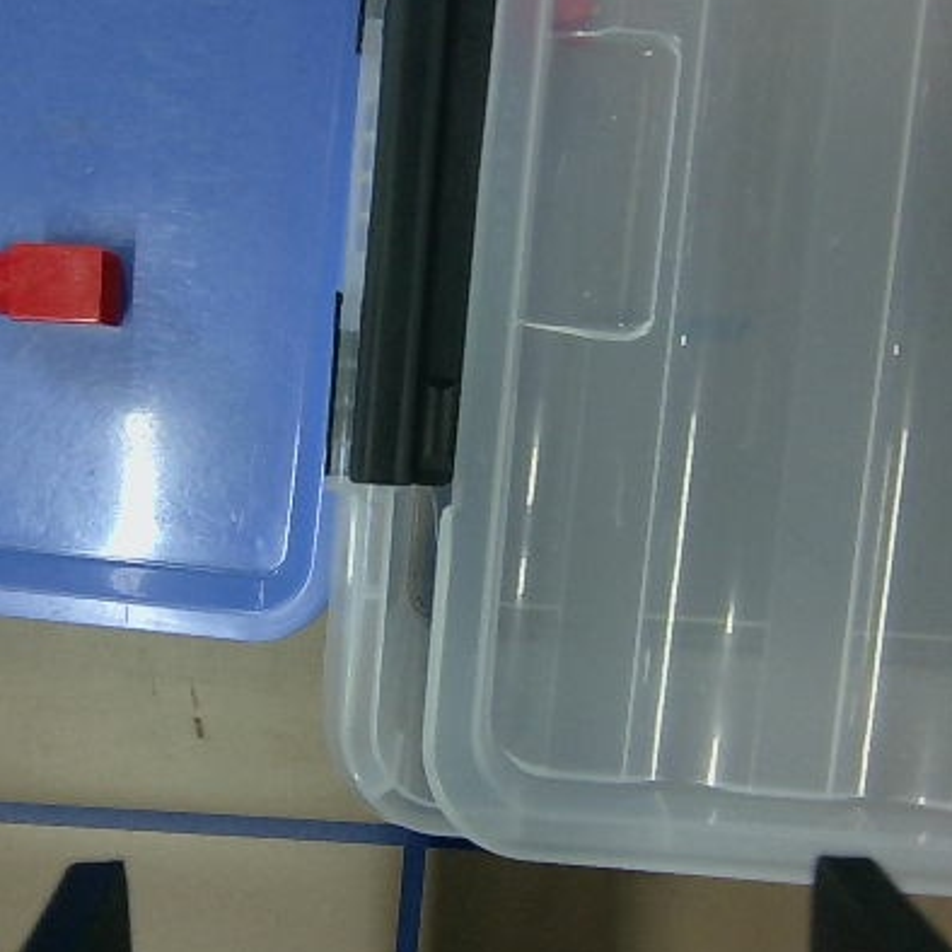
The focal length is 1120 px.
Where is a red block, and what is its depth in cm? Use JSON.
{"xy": [51, 286], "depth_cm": 45.9}
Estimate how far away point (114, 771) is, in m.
0.509
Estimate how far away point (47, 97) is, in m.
0.482
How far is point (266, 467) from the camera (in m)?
0.496
